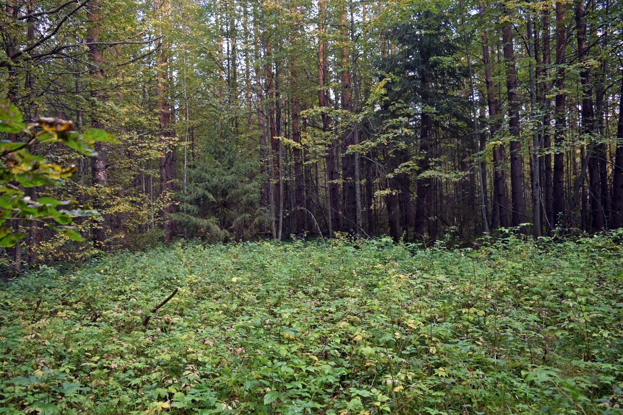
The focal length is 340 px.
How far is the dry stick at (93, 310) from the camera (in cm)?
485.2
